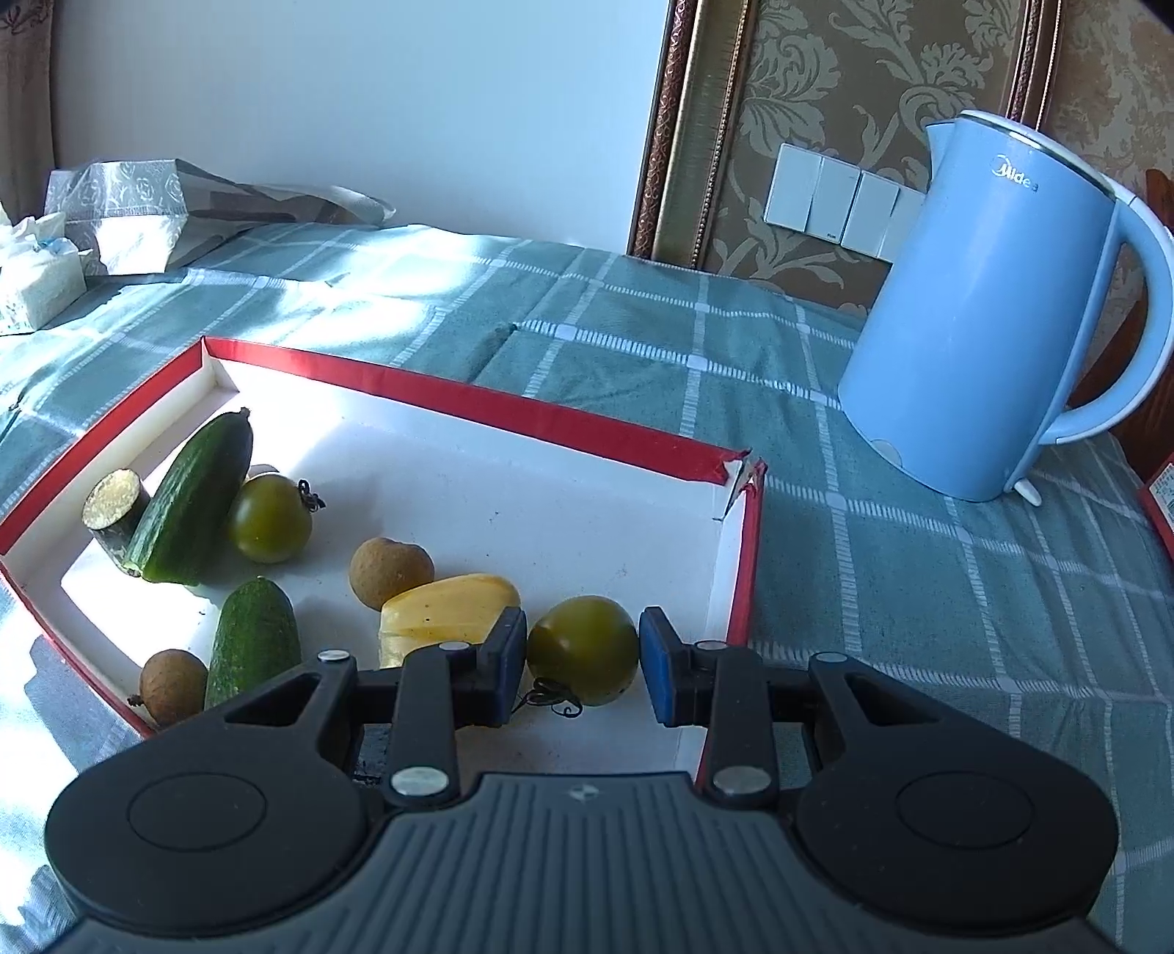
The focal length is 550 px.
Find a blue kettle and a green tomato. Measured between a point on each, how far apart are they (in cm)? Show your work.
Blue kettle: at (968, 356), depth: about 25.5 cm
Green tomato: at (585, 643), depth: about 13.4 cm
Difference across the image: about 25.2 cm
Depth difference = 25.5 - 13.4 = 12.1 cm
Distance = sqrt(difference across the image^2 + depth difference^2) = sqrt(25.2^2 + 12.1^2) = 28.0 cm
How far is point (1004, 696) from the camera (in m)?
0.188
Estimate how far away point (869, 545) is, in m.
0.254
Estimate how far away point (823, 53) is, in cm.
36.5
